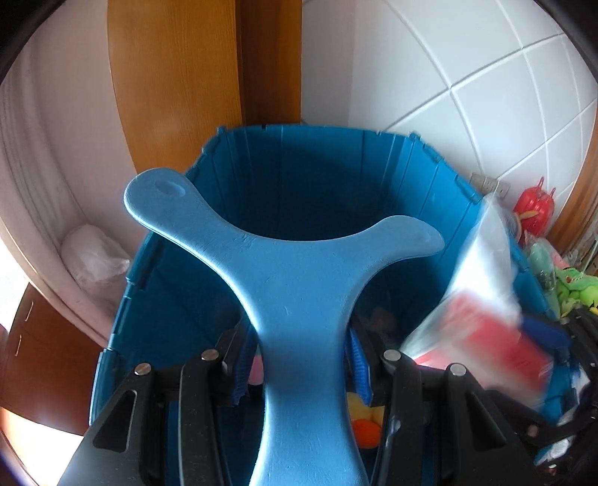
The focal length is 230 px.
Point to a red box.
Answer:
(481, 337)

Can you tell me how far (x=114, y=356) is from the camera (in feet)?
0.346

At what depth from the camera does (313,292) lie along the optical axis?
112 millimetres

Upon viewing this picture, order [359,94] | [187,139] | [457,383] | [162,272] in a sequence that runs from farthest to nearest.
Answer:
1. [359,94]
2. [187,139]
3. [162,272]
4. [457,383]

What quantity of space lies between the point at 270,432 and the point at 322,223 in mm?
527

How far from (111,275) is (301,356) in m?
0.883

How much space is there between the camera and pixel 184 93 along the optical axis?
0.336 meters

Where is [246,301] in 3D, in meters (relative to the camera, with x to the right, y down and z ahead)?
(-0.025, 0.023, 0.107)

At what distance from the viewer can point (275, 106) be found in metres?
0.419

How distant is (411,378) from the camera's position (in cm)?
6.4

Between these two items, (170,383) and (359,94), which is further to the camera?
(359,94)

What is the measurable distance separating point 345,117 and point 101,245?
937 millimetres

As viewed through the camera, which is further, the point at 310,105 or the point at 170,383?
the point at 310,105

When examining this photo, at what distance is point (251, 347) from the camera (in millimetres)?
98

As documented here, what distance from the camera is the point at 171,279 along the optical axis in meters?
0.192

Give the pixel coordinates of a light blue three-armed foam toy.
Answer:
[295, 284]

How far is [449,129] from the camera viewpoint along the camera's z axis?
0.517 meters

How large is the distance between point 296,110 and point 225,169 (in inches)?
8.39

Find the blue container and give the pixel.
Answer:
[299, 169]

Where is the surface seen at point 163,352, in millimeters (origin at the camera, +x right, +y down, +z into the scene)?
(-116, 85, 159)
